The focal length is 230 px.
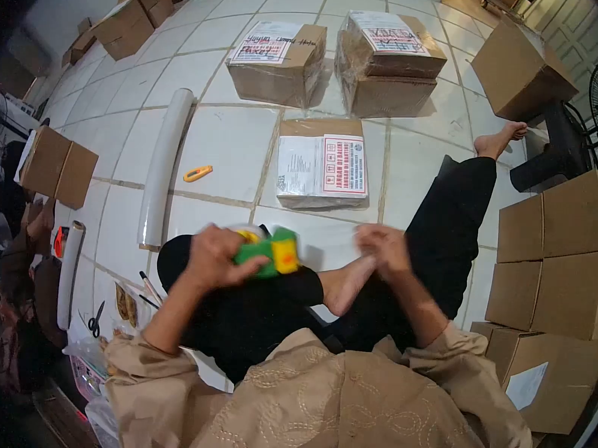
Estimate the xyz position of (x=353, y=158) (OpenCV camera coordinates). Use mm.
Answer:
(122, -147, 502)

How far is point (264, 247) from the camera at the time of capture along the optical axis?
341mm

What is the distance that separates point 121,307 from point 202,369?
317mm

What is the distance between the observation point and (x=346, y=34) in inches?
17.43

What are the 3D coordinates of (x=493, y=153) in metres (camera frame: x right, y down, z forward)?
(0.596, -0.219, 0.507)

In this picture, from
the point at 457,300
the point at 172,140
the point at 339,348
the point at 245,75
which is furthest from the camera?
the point at 172,140

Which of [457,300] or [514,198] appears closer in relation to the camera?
[457,300]

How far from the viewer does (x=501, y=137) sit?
1.568 ft

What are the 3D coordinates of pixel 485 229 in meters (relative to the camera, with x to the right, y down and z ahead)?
(0.561, 0.018, 0.535)

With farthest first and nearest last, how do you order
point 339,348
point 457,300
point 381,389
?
point 457,300
point 339,348
point 381,389

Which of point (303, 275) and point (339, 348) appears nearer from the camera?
point (339, 348)

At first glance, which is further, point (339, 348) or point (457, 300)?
point (457, 300)

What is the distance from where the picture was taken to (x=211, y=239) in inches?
11.94

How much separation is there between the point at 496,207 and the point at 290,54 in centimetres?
75.3

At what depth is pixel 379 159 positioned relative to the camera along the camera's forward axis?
59.0 cm

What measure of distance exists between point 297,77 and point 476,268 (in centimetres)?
72.0

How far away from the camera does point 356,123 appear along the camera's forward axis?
0.521 meters

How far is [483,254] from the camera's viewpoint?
0.519 meters

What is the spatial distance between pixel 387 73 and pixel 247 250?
487 mm

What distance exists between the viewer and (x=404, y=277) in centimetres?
34.2

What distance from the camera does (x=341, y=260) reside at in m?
0.559

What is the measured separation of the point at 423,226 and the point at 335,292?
27.1cm

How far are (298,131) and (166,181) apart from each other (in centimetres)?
40.8
